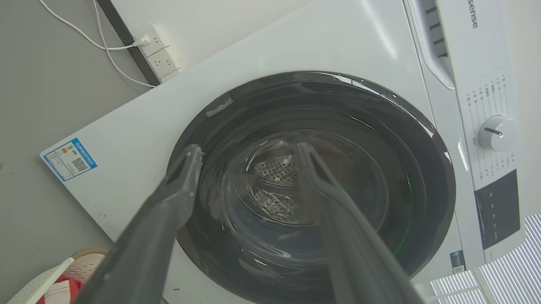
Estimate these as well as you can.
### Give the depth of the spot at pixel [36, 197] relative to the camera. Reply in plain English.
It's 18.2 inches away.

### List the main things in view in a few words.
Washing machine, gripper fingers, power strip, white cables, basket

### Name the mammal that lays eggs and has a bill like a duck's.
The platypus

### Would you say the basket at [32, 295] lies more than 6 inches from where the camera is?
yes

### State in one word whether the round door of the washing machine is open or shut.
Shut

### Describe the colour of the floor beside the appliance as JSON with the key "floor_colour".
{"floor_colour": "grey"}

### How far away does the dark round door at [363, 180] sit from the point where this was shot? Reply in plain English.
Estimated at 17.8 inches.

